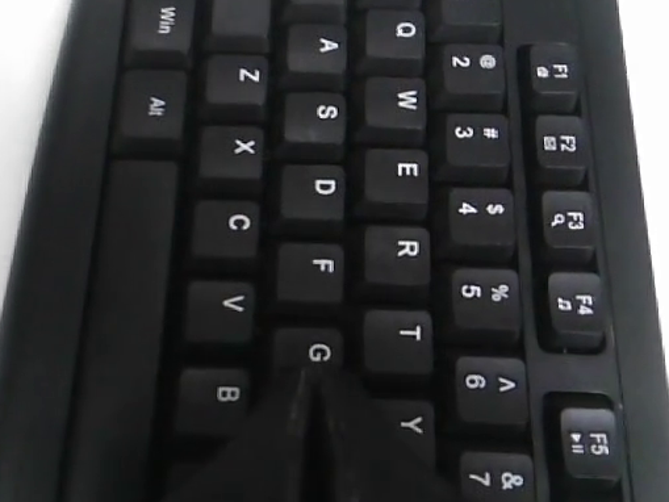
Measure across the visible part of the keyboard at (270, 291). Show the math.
Physical size ≈ 14.4 cm
Edge pixels: (8, 291), (652, 291)
Apparent size = 652 - 8 = 644 px
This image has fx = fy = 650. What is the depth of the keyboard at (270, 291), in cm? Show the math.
Depth = focal length × physical size / apparent size = 650 × 14.4 / 644 = 14.5 cm
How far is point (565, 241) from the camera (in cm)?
14.4
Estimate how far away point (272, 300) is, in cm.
14.1
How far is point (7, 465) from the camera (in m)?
0.134
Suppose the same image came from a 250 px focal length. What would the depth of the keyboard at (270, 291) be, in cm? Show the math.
Depth = focal length × physical size / apparent size = 250 × 14.4 / 644 = 5.6 cm
